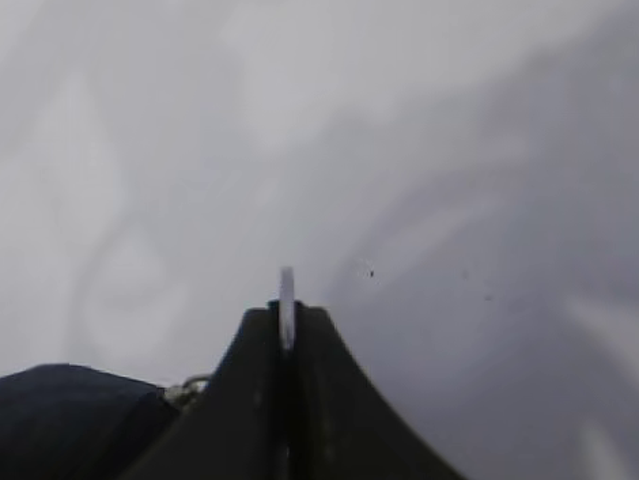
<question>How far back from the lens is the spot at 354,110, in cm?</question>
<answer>28.2 cm.</answer>
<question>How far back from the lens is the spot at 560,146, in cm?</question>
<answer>22.8 cm.</answer>
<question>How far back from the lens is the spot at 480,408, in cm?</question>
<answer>21.3 cm.</answer>
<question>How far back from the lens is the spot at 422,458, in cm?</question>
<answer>7.5 cm.</answer>
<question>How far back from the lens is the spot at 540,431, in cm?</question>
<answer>20.3 cm.</answer>
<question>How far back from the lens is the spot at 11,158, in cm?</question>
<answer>41.3 cm.</answer>
